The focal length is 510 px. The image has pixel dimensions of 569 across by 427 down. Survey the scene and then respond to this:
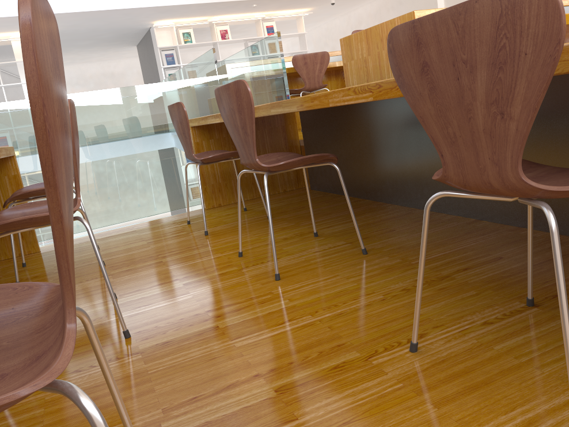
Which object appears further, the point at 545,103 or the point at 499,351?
the point at 545,103

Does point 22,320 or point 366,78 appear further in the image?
point 366,78

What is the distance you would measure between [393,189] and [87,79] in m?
11.3

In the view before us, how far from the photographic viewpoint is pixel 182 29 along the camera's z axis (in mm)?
9064

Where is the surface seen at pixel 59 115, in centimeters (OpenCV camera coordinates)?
(-18, -8, 42)

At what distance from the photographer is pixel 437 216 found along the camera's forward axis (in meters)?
2.30

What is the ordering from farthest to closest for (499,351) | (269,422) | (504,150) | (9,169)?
(9,169), (499,351), (269,422), (504,150)

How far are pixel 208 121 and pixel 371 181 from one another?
0.98m

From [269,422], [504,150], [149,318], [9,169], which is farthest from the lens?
[9,169]

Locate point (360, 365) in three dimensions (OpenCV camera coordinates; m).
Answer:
(0.17, 0.34, 1.13)

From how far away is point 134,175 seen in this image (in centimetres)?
325

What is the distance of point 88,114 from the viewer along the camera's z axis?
10.1 feet

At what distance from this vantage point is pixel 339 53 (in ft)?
18.3

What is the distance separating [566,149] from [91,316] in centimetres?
167

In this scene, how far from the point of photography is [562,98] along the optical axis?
166cm

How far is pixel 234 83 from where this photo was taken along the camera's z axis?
1.73 m

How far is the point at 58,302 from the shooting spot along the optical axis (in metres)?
0.63

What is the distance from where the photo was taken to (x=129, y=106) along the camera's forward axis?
10.5 feet

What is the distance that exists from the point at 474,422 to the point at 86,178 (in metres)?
2.78

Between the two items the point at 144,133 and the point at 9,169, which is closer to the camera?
the point at 9,169

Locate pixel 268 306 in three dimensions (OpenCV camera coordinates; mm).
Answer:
(-48, 282, 1556)

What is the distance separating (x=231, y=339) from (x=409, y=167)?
1.46 m

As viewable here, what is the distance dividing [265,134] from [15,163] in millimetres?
1551
